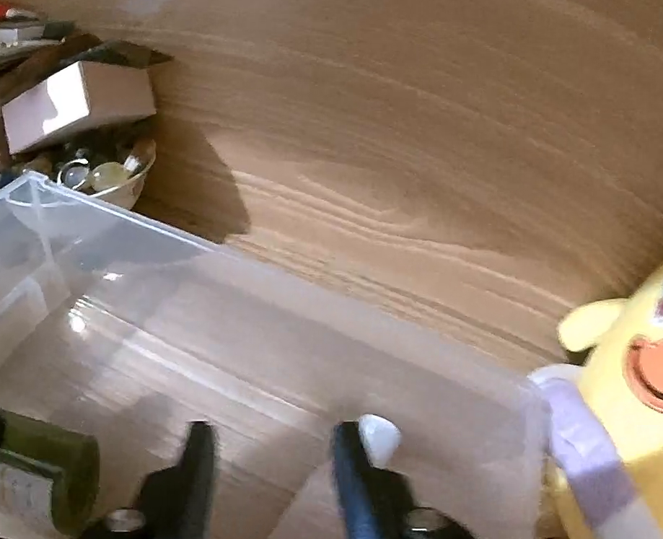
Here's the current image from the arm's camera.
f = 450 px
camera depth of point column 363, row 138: 24.8 centimeters.
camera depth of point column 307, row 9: 21.3 centimeters.
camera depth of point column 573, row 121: 20.3 centimeters.
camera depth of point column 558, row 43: 18.3 centimeters.
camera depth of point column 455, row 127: 22.9 centimeters.
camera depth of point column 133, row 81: 24.1 centimeters.
